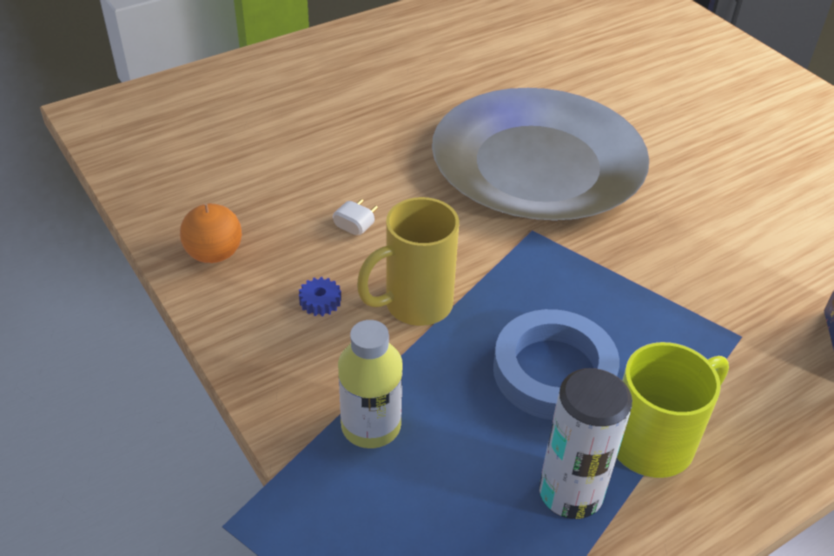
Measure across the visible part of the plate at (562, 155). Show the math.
True span ≈ 24.5 cm
Edges: (433, 143), (648, 164)
Span in pixels = sqrt((648 - 433)^2 + (164 - 143)^2) = 216 px
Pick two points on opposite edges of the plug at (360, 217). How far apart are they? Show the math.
True span ≈ 3.8 cm
Edges: (340, 207), (372, 223)
Span in pixels = sqrt((372 - 340)^2 + (223 - 207)^2) = 36 px
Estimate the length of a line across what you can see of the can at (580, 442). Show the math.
True span ≈ 5.1 cm
Edges: (550, 433), (617, 453)
Span in pixels = sqrt((617 - 550)^2 + (453 - 433)^2) = 70 px
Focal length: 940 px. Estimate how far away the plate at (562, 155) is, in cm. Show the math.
Depth = focal length * true span / span in pixels = 940 * 24.5 / 216 = 106.6 cm
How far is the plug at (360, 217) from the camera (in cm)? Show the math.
Depth = focal length * true span / span in pixels = 940 * 3.8 / 36 = 99.2 cm
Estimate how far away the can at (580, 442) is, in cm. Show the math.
Depth = focal length * true span / span in pixels = 940 * 5.1 / 70 = 68.5 cm
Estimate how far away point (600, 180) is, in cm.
106.2
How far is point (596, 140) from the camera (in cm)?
111.2
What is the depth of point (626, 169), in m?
1.062
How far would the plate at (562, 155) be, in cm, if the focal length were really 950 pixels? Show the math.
Depth = focal length * true span / span in pixels = 950 * 24.5 / 216 = 107.8 cm
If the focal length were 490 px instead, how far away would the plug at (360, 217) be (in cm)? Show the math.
Depth = focal length * true span / span in pixels = 490 * 3.8 / 36 = 51.7 cm
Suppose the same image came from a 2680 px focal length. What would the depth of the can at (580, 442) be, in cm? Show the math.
Depth = focal length * true span / span in pixels = 2680 * 5.1 / 70 = 195.3 cm
